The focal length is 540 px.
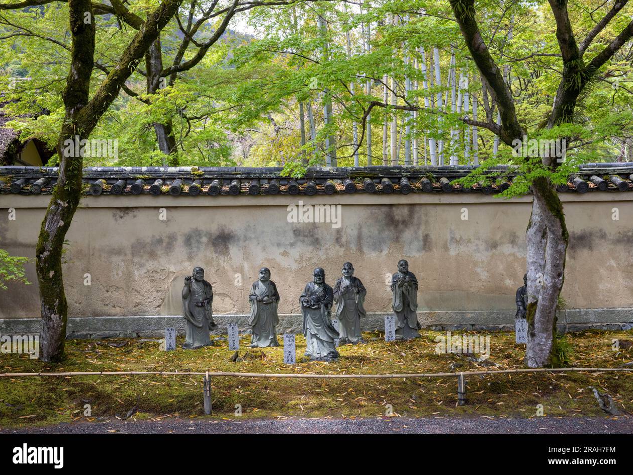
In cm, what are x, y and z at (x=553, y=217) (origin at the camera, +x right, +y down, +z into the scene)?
(338, -28, 769)

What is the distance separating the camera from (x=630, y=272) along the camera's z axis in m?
11.6

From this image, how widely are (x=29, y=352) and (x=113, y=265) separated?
258cm

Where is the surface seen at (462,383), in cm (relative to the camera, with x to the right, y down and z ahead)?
(197, 196, 726)

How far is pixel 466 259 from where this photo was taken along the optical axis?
1177 centimetres

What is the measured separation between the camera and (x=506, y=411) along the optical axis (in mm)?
7063

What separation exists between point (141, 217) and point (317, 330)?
4.82m

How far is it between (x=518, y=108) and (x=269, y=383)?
15.1m

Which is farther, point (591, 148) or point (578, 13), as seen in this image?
point (591, 148)

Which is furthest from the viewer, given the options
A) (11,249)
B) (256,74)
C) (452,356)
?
(256,74)

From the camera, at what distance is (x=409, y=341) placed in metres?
10.7

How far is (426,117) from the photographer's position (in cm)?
834

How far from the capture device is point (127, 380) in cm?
803

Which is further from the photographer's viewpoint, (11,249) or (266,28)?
(266,28)

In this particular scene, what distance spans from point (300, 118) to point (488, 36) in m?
10.9

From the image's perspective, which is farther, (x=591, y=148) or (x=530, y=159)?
(x=591, y=148)

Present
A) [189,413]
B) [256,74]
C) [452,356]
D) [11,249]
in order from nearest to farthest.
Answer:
[189,413]
[452,356]
[11,249]
[256,74]

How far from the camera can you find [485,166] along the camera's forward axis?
326 inches

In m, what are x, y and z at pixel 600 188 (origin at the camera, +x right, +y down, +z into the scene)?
(5.95, -1.03, 11.29)

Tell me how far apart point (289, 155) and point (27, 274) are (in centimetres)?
1258

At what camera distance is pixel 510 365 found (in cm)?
873

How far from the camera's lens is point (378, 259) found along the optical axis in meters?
11.7

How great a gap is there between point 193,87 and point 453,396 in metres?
11.0
